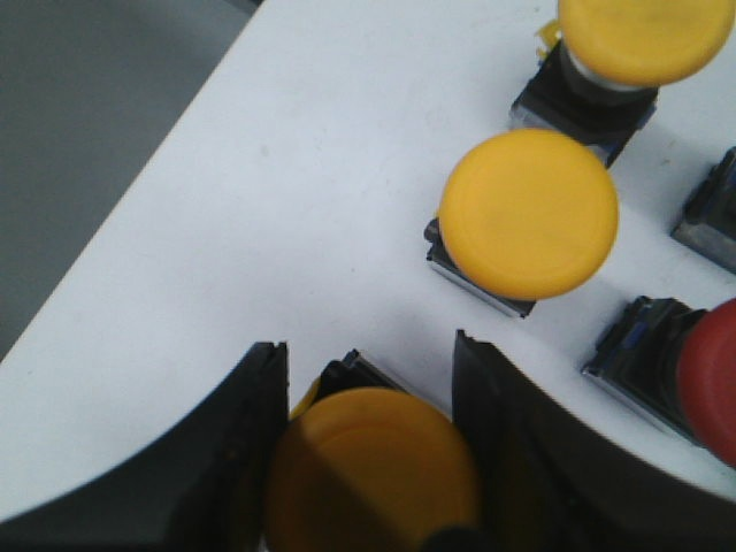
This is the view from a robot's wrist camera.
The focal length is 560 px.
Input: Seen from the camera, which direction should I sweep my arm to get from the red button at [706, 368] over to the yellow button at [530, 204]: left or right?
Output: left
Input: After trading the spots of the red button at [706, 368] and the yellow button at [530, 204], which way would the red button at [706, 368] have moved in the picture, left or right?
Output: left
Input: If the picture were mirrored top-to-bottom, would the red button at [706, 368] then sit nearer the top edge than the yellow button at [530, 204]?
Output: yes
